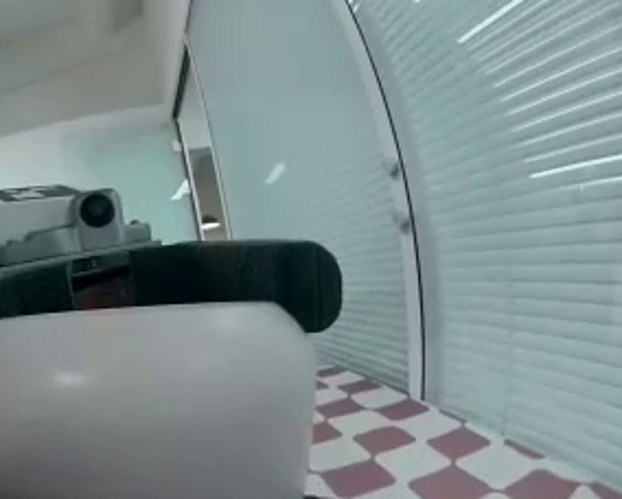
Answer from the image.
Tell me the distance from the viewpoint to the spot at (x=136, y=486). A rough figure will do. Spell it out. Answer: five centimetres
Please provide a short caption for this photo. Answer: Tilted indoor view with slatted blinds and a checkered surface
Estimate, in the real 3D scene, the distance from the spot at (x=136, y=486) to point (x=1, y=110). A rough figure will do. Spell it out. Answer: three hundred forty-three centimetres
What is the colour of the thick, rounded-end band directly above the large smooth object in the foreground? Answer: The band is very dark, nearly black.
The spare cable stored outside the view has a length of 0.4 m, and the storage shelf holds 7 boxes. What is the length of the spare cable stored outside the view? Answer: The spare cable is 0.4 m long.
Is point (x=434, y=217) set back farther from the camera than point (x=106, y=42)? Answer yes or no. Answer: no
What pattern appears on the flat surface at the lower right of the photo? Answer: A wavy checkered pattern
